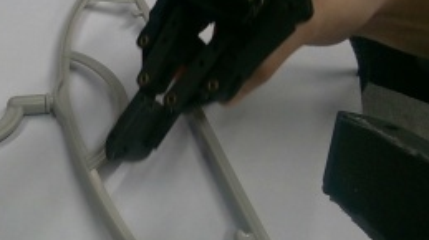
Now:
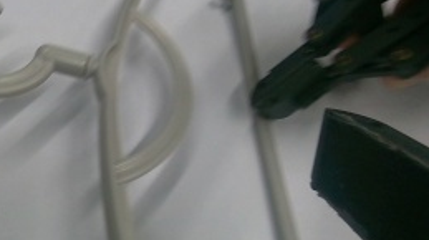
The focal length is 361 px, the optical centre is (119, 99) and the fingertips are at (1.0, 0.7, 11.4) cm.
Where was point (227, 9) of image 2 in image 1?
[137, 25]
